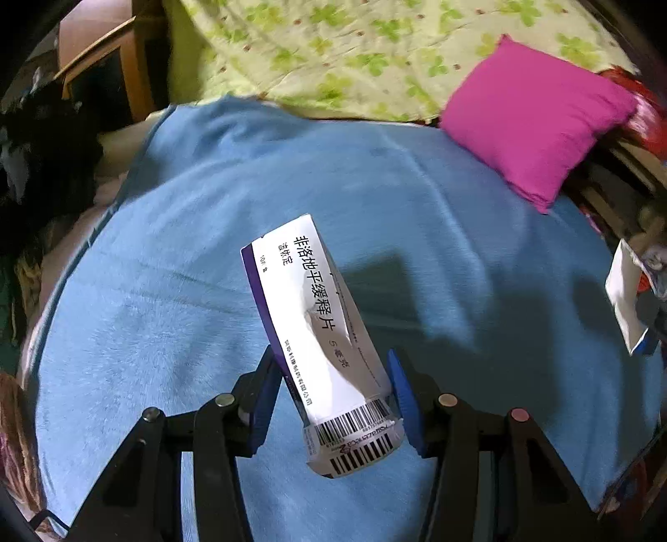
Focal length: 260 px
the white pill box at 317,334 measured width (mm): 42
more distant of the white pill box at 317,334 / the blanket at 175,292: blanket
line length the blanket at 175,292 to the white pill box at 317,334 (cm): 17
